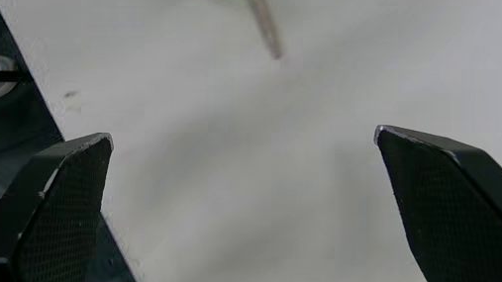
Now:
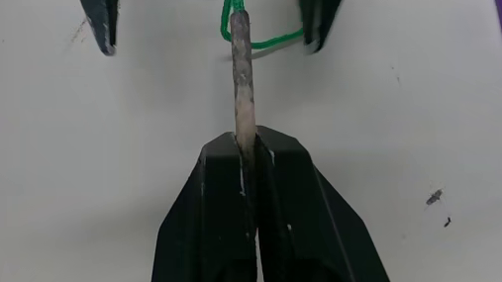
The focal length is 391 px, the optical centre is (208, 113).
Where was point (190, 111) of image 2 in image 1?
out of view
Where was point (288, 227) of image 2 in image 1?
on the gripper
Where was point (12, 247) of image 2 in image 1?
out of view
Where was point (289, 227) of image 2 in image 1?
on the gripper
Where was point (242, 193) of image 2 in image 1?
on the gripper
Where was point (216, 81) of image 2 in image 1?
out of view
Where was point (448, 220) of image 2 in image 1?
out of view
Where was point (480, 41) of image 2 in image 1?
out of view
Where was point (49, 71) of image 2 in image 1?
out of view
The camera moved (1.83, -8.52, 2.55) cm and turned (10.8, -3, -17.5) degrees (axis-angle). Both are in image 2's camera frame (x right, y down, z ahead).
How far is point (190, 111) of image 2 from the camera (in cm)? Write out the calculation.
Same point in image 1: out of view, so can't triangulate
Estimated depth ≈ 15.0 cm
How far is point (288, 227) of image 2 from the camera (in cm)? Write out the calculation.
Same point in image 1: it moves with the camera, so can't triangulate
Estimated depth ≈ 6.3 cm
